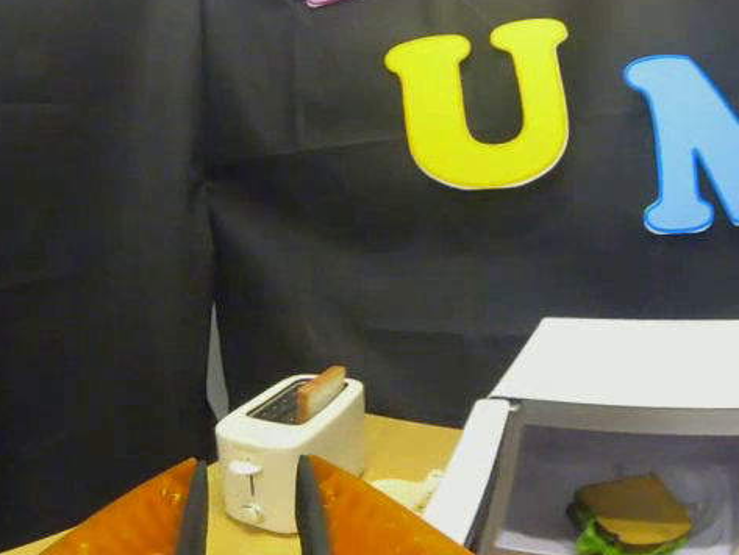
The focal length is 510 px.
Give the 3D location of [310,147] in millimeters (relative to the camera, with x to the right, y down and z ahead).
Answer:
(-105, -280, 932)

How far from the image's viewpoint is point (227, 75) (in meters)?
1.00

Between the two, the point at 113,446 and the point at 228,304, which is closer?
the point at 113,446

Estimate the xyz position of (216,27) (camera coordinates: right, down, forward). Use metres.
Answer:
(-0.321, -0.660, 1.004)

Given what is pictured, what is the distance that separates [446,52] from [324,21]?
0.28 meters

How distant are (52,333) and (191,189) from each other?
0.44 m

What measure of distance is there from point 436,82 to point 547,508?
733 mm

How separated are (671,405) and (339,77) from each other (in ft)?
2.71

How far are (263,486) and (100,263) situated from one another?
22.26 inches

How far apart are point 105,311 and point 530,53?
883mm

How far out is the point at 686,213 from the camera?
2.130 ft

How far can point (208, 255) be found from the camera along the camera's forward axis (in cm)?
102.3

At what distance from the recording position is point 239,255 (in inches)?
39.87

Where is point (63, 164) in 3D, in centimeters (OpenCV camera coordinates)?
(-51.3, -22.3, 74.0)

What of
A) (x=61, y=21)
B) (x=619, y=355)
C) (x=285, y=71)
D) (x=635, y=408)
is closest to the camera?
(x=635, y=408)

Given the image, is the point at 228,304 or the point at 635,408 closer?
the point at 635,408

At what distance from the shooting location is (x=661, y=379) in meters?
0.36

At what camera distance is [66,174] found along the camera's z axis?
74.6cm

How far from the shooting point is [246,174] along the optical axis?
3.317 feet

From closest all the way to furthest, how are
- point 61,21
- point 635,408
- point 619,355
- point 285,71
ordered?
point 635,408 → point 619,355 → point 61,21 → point 285,71

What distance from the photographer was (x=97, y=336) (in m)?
0.80

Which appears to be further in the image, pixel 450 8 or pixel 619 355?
pixel 450 8

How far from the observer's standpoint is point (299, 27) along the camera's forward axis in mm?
919
